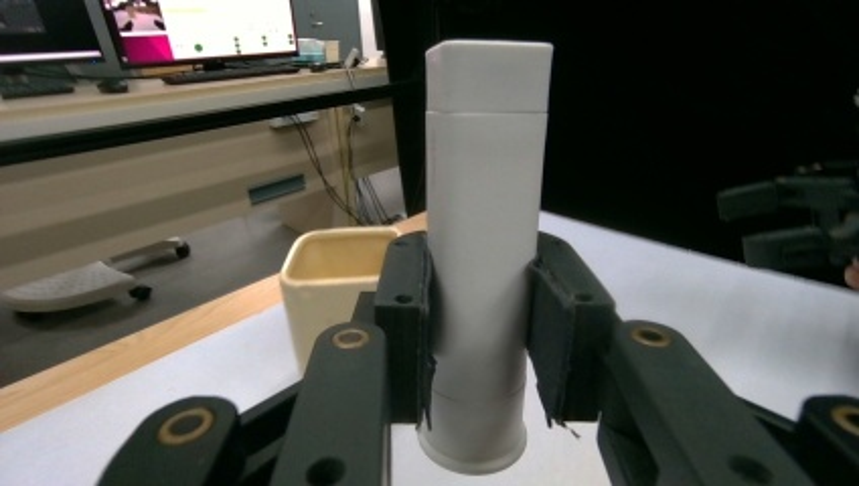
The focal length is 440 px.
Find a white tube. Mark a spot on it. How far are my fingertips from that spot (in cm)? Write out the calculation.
Where the fingertips would meet: at (467, 272), depth ≈ 11.4 cm
White tube: at (487, 75), depth ≈ 7.9 cm
Forward = object depth - fingertip depth = 7.9 - 11.4 = -3.5 cm
Right of the fingertips ≈ 0.1 cm
Down from the fingertips ≈ -3.8 cm
Distance = √(forward² + right² + down²) = √((-3.5)² + 0.1² + (-3.8)²) = 5.2 cm
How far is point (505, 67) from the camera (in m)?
0.079
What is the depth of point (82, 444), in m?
0.304
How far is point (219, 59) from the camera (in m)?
1.590
